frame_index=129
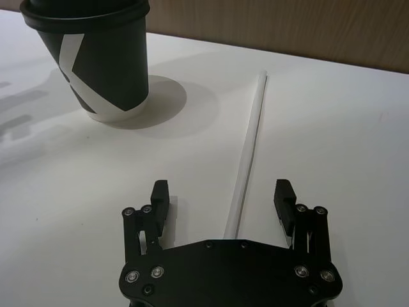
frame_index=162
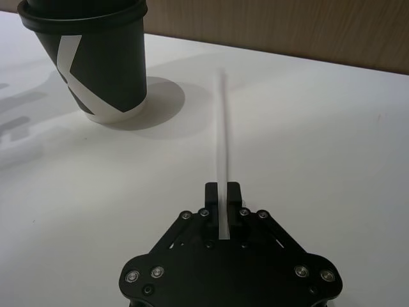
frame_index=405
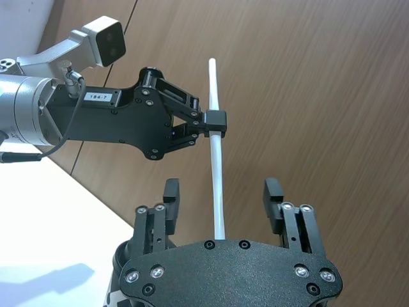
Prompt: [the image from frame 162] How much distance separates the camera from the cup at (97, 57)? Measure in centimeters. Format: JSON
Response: {"result_cm": 18.3}

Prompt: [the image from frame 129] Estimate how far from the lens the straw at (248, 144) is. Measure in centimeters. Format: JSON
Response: {"result_cm": 22.6}

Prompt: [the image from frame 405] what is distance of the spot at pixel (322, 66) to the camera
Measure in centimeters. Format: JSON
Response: {"result_cm": 41.1}

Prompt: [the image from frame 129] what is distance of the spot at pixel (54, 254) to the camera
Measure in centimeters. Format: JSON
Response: {"result_cm": 15.5}

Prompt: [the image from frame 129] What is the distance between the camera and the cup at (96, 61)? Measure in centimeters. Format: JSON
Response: {"result_cm": 18.6}

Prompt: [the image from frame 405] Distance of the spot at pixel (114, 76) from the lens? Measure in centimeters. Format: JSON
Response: {"result_cm": 69.4}

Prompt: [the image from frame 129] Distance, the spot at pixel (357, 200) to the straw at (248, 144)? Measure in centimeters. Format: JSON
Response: {"result_cm": 9.6}

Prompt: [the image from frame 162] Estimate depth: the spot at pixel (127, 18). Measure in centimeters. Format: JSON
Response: {"result_cm": 17.6}

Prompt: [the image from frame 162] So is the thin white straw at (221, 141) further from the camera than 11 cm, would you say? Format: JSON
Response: {"result": true}

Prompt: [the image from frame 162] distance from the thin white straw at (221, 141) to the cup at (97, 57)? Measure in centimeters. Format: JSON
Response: {"result_cm": 12.0}

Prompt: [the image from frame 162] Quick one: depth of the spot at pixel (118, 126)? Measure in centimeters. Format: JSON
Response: {"result_cm": 23.8}

